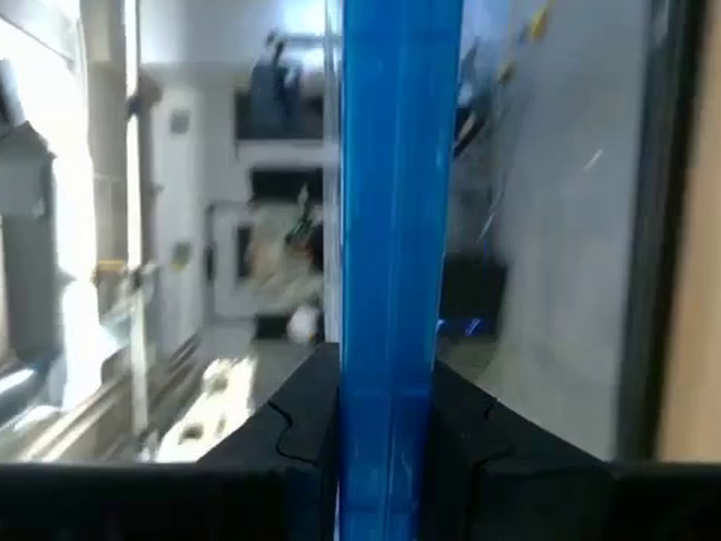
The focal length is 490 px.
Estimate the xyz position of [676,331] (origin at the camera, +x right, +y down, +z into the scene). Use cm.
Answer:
(25.3, 4.9, 40.9)

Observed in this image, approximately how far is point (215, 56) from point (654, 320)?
3.133 metres

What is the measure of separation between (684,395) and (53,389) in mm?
2690

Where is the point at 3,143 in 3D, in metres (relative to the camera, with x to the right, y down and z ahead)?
(-1.626, -0.580, 2.074)

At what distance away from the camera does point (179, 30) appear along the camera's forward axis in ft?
9.699

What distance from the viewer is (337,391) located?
0.077 meters

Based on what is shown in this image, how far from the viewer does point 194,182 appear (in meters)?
3.058

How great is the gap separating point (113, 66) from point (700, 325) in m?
3.292

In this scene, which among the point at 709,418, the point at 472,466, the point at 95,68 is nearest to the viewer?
the point at 472,466

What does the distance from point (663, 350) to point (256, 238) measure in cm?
279.2

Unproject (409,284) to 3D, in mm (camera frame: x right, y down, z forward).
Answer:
(7, 2, 71)

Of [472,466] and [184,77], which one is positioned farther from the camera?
[184,77]

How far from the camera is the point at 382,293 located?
0.071 meters

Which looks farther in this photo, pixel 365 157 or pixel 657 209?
pixel 657 209

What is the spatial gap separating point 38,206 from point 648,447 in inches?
98.28

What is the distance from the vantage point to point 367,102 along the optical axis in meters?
0.064

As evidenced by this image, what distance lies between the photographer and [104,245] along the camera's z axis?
298.0cm

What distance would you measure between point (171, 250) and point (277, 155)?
93.4 centimetres

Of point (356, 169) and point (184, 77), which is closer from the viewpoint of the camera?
point (356, 169)

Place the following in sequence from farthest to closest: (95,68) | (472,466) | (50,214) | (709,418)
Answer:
(95,68) → (50,214) → (709,418) → (472,466)

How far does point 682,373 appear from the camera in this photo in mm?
400

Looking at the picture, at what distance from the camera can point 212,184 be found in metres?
3.052

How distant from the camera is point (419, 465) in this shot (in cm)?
7.8
